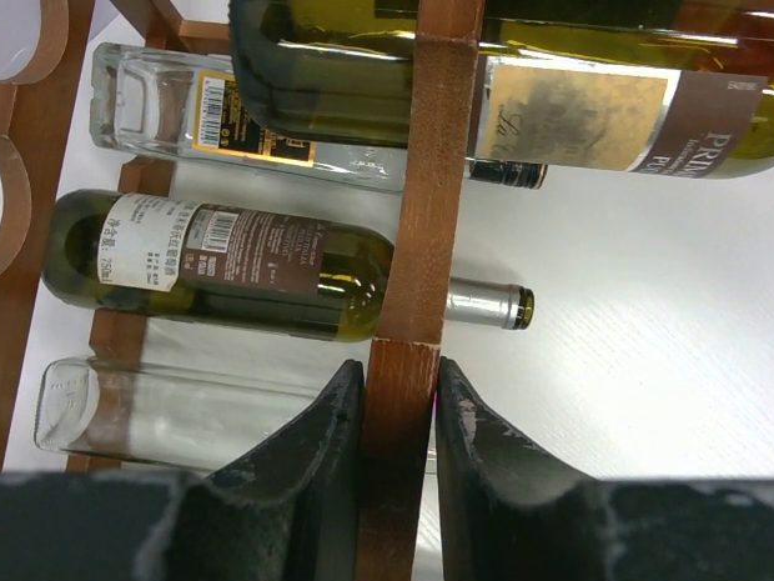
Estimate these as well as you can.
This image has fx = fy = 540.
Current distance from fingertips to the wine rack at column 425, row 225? 40 millimetres
